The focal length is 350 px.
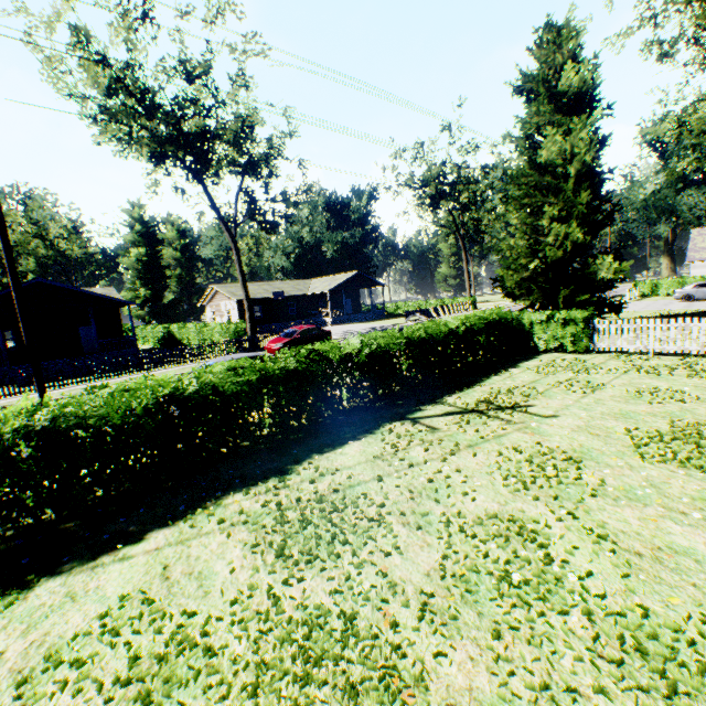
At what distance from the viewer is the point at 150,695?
3.08 meters

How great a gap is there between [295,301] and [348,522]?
43.9 m

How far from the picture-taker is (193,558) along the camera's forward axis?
15.6ft

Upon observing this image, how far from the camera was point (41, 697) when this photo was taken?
10.3 feet

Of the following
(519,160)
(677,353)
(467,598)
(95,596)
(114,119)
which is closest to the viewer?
(467,598)

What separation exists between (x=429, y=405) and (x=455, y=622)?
683 centimetres

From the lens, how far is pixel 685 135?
33.3 metres

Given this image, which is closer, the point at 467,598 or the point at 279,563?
the point at 467,598

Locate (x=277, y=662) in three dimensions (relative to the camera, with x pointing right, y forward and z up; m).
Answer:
(-0.68, 3.19, -2.79)

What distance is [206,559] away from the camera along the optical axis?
4.71 meters

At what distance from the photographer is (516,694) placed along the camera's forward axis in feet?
9.09

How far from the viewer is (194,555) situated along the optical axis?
15.8 feet

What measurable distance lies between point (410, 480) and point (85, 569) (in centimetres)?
488

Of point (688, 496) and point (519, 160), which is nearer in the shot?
point (688, 496)

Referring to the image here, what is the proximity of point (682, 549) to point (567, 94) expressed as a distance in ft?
72.4

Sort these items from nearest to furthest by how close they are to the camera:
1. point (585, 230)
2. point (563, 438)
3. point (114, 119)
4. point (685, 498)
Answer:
point (685, 498)
point (563, 438)
point (585, 230)
point (114, 119)

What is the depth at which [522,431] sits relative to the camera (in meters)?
7.68

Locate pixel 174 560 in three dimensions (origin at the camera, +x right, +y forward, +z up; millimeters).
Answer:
(-2397, 4750, -2798)

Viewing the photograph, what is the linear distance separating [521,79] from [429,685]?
85.8 ft

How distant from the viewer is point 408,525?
4977 mm

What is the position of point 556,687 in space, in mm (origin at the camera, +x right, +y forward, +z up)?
(1629, 2826, -2680)

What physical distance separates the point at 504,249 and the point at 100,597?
74.7 ft

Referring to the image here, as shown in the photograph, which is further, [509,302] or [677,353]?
[509,302]
